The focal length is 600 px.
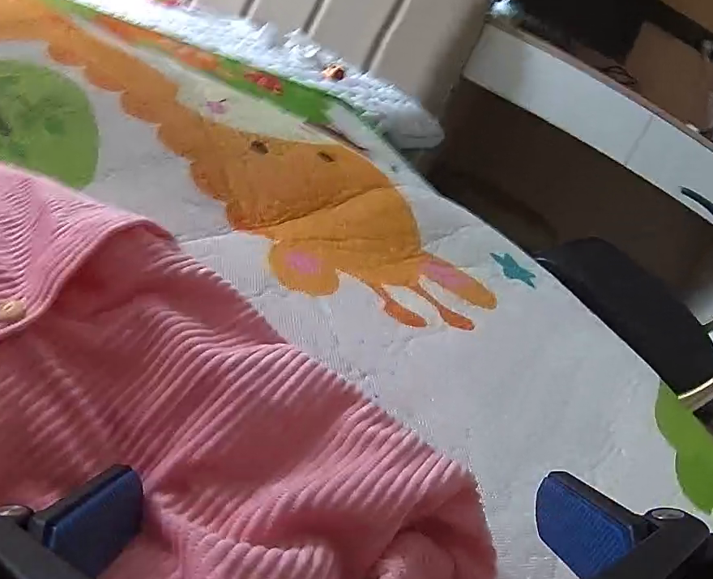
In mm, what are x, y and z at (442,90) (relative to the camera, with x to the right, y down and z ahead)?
(204, -474, 1374)

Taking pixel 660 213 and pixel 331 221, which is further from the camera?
pixel 660 213

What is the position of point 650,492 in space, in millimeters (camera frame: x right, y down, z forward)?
(160, 106, 286)

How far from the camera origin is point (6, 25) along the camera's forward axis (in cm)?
38.1

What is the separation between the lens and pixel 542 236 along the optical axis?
164.4 centimetres

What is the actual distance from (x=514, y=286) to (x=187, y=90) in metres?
0.292

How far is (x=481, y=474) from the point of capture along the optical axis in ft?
0.800

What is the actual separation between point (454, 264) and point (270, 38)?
0.933m

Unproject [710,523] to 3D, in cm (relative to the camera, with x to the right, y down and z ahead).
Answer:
(20.3, 12.8, 28.3)

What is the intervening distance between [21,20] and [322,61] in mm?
830

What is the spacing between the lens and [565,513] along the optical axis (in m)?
0.114

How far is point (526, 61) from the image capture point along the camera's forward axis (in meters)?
1.339

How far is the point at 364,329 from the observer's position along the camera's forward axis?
0.308 meters

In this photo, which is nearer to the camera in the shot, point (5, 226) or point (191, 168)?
point (5, 226)

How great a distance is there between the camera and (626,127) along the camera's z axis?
1301 mm

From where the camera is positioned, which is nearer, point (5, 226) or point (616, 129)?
point (5, 226)

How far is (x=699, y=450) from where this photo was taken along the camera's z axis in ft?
1.173

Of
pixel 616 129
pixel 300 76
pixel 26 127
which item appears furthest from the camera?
pixel 616 129

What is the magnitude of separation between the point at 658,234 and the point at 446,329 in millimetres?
1615

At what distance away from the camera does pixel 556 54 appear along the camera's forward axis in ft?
4.333

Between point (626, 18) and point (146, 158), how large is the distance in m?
1.622

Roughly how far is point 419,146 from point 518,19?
624 mm

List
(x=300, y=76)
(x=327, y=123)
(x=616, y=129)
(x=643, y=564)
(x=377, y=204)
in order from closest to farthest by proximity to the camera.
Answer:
1. (x=643, y=564)
2. (x=377, y=204)
3. (x=327, y=123)
4. (x=300, y=76)
5. (x=616, y=129)
